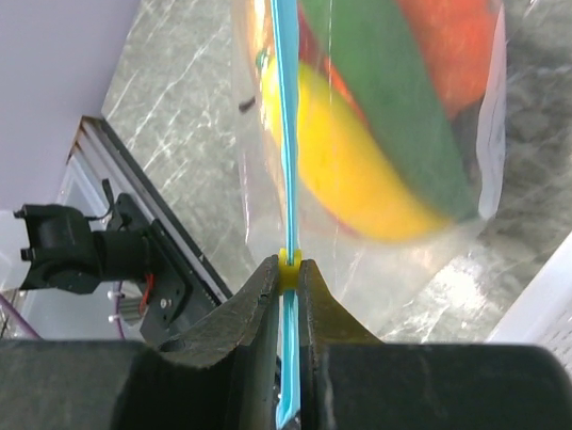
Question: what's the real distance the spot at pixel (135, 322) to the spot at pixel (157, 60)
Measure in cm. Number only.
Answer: 34.7

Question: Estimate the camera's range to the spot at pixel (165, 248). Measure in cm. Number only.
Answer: 51.3

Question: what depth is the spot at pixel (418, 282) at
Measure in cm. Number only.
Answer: 30.2

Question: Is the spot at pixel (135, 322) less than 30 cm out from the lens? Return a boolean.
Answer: False

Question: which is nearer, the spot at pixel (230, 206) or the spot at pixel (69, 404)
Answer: spot at pixel (69, 404)

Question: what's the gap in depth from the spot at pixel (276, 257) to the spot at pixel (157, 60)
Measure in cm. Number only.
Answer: 41.9

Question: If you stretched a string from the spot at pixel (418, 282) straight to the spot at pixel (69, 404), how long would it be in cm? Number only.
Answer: 29.5

